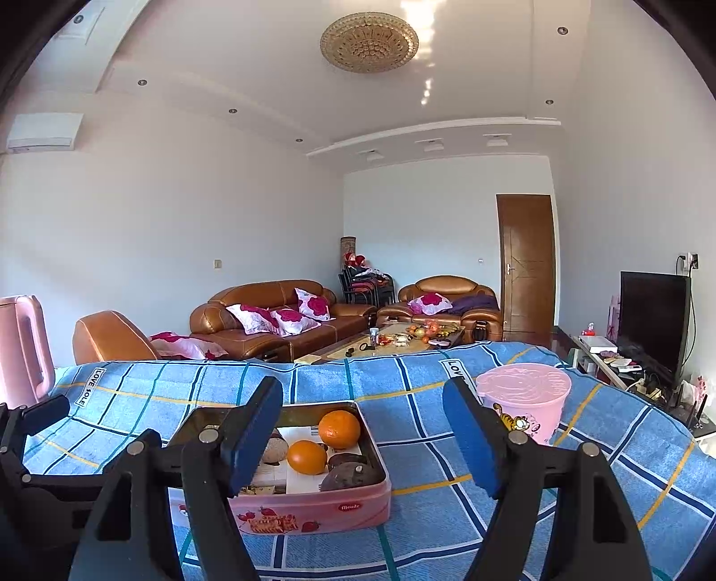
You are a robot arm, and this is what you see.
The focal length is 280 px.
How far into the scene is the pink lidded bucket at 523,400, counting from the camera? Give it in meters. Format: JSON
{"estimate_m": 0.21}
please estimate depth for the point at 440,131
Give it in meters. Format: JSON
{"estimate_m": 2.99}
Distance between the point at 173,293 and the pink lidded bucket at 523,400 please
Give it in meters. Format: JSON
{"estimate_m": 2.69}
